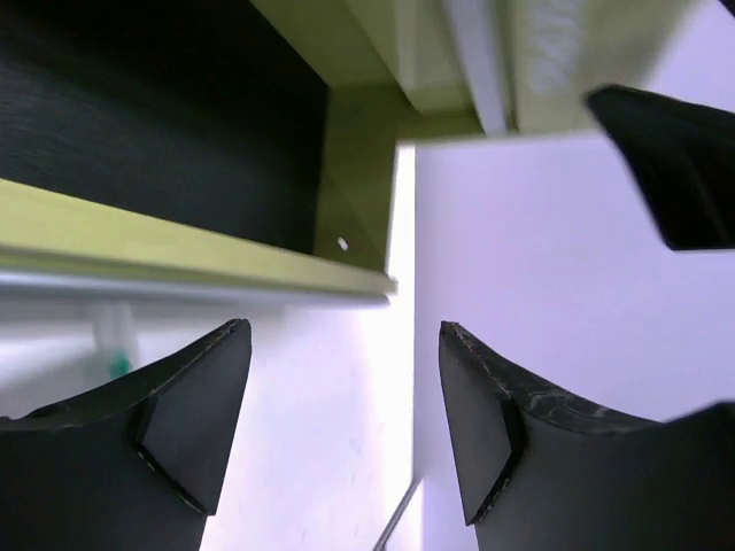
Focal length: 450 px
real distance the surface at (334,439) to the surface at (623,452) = 362 mm
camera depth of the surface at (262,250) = 139 mm
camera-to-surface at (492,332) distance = 645 mm
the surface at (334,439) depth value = 385 mm
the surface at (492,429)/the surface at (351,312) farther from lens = the surface at (351,312)
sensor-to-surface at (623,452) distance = 46 mm
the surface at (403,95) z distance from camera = 288 mm
